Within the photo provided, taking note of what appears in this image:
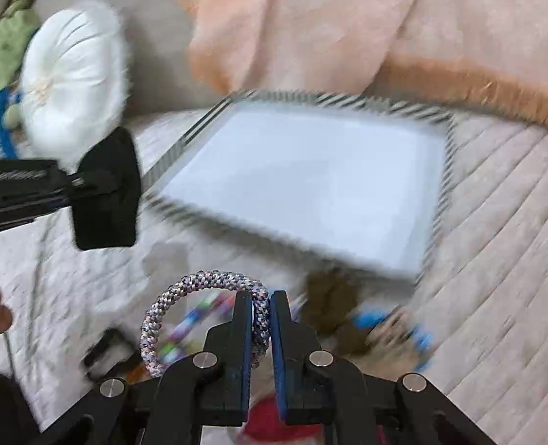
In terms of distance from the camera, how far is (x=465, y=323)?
0.189 m

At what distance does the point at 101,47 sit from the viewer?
0.419 m

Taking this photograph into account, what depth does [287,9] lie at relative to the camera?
0.348 metres

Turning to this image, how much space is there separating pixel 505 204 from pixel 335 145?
0.688ft

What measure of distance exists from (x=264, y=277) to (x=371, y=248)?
0.096 metres

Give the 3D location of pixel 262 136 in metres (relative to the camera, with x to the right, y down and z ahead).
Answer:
(-0.015, -0.115, 0.394)

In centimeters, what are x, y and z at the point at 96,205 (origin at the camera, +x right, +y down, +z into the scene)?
(-12.7, -1.2, 18.8)

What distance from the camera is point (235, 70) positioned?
17.13 inches

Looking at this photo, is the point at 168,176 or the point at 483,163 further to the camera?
the point at 168,176

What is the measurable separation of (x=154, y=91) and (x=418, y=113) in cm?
53.2

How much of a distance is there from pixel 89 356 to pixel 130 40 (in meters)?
0.584

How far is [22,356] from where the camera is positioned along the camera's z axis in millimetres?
249

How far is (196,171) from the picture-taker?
0.382 metres

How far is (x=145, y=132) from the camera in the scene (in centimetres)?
53.6

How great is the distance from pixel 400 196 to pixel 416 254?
0.068 metres

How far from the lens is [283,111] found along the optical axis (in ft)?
1.368

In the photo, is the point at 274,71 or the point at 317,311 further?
the point at 274,71

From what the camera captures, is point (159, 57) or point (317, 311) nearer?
point (317, 311)

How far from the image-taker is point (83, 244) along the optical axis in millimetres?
196

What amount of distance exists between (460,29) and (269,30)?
0.269 metres

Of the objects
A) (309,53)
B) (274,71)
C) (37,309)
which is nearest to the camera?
(37,309)

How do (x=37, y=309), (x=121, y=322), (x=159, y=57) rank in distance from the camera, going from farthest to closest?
1. (x=159, y=57)
2. (x=37, y=309)
3. (x=121, y=322)

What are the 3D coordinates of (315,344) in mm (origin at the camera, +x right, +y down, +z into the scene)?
(14, 39, 90)
